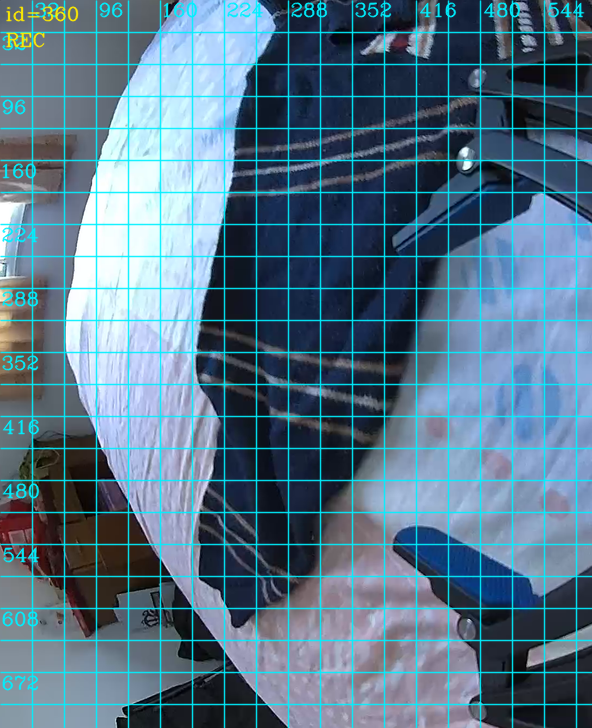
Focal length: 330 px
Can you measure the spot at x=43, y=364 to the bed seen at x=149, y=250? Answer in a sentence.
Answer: A straight line from the spot at x=43, y=364 to the bed seen at x=149, y=250 would be 178.8 centimetres long.
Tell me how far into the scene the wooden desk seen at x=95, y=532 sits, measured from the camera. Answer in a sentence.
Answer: Seen from the camera, the wooden desk seen at x=95, y=532 lies at a depth of 123.9 centimetres.
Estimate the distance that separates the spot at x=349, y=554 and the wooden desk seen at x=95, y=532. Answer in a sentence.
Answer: The estimated distance from the wooden desk seen at x=95, y=532 to the spot at x=349, y=554 is 160.5 centimetres.
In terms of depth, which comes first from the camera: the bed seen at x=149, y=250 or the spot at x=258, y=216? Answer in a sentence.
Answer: Of the bed seen at x=149, y=250 and the spot at x=258, y=216, the shallower in depth is the spot at x=258, y=216.
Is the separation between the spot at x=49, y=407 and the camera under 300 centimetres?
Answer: Yep.
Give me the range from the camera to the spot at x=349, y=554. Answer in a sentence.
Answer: In this image, the depth of the spot at x=349, y=554 is roughly 18.2 centimetres.
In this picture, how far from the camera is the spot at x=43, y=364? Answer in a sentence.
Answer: From the viewpoint of this photo, the spot at x=43, y=364 is 159.0 centimetres away.
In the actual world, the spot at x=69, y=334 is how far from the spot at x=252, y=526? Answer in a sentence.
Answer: Measured point to point, the spot at x=69, y=334 and the spot at x=252, y=526 are 107.2 centimetres apart.
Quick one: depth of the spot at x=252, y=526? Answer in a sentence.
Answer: The depth of the spot at x=252, y=526 is 23.1 centimetres.
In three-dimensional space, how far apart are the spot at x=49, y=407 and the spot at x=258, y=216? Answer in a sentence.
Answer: A straight line from the spot at x=49, y=407 to the spot at x=258, y=216 would be 214.7 centimetres long.
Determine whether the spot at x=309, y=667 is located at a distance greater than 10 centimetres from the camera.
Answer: Yep.
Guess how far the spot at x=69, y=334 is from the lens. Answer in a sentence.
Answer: The z-distance from the camera to the spot at x=69, y=334 is 96.0 centimetres.
